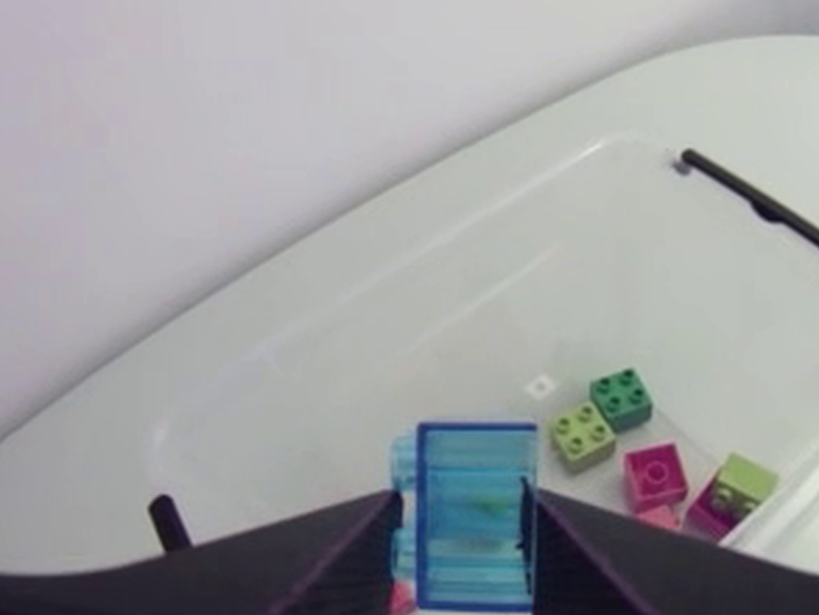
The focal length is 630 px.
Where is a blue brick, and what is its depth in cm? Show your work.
Location: (473, 515)
Edges: (464, 423), (464, 608)
Span in pixels = 608 − 423 = 185 px
Physical span ≈ 3.3 cm
Depth = focal length × physical span / span in pixels = 630 × 3.3 / 185 = 11.2 cm
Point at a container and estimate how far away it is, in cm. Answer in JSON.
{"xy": [431, 255], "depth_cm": 27.5}
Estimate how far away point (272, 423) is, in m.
0.27
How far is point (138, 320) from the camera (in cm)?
52.8
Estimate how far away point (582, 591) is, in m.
0.07
